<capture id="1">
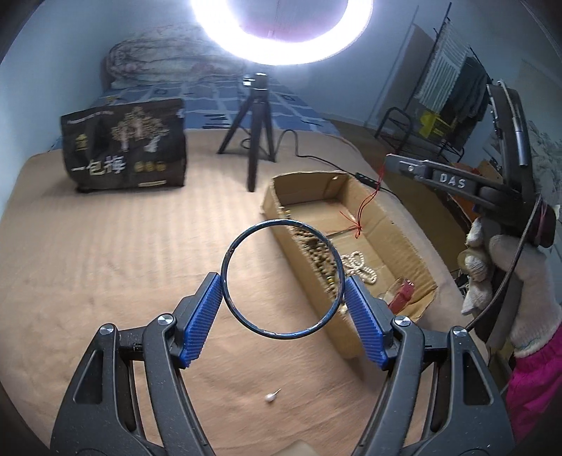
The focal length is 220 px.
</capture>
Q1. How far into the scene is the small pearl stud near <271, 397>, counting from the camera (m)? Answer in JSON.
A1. {"answer_m": 0.168}

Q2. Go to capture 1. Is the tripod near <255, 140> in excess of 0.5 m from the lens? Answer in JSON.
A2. {"answer": false}

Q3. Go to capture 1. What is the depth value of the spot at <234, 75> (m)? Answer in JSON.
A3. {"answer_m": 0.883}

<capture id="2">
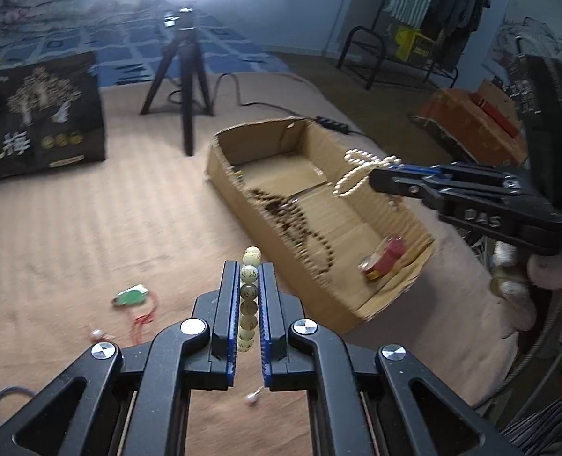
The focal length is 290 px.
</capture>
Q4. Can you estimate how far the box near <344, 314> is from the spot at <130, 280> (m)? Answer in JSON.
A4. {"answer_m": 0.198}

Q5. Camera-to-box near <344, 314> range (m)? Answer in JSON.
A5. {"answer_m": 0.237}

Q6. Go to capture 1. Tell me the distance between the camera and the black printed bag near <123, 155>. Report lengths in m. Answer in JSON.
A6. {"answer_m": 0.262}

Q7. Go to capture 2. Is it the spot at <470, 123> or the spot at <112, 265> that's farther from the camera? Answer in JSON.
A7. {"answer": "spot at <470, 123>"}

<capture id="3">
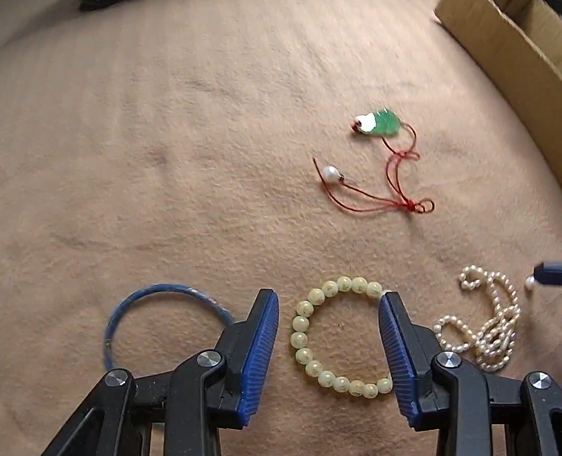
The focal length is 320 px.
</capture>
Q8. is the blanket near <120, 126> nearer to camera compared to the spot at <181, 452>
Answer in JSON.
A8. {"answer": false}

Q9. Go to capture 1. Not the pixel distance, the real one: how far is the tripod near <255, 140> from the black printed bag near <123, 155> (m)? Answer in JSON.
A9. {"answer_m": 0.223}

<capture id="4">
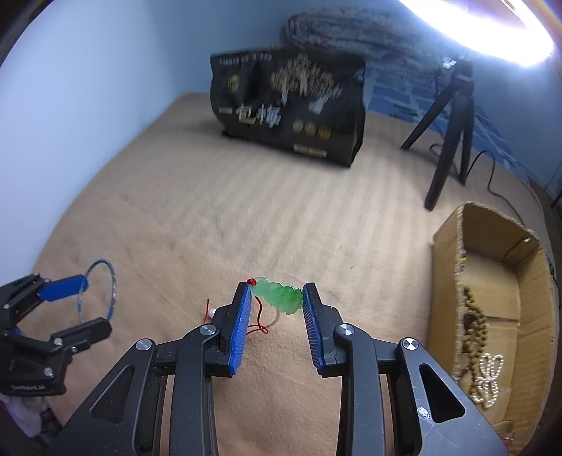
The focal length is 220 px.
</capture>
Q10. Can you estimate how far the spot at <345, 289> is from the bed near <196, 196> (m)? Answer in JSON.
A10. {"answer_m": 0.205}

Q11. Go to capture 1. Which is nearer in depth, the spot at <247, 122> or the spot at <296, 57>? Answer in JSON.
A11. {"answer": "spot at <296, 57>"}

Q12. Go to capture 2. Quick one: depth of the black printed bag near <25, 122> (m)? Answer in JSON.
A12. {"answer_m": 0.226}

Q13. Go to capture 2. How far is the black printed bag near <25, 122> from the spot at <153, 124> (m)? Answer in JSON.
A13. {"answer_m": 0.206}

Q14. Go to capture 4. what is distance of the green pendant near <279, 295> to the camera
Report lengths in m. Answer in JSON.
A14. {"answer_m": 0.118}

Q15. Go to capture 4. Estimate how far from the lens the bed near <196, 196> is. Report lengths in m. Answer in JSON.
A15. {"answer_m": 0.259}

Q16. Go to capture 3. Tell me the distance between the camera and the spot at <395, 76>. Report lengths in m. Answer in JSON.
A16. {"answer_m": 0.199}

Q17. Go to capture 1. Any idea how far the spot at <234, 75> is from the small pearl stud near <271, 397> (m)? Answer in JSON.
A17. {"answer_m": 1.176}

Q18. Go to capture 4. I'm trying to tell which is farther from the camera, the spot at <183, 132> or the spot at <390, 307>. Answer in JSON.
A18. {"answer": "spot at <183, 132>"}

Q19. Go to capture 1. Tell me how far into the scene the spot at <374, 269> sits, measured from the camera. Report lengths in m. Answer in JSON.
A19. {"answer_m": 0.313}

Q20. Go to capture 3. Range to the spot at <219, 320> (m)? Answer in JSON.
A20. {"answer_m": 0.139}

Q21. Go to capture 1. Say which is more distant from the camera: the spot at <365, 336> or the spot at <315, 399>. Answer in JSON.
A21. {"answer": "spot at <315, 399>"}

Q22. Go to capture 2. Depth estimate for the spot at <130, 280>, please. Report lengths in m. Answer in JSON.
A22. {"answer_m": 0.246}

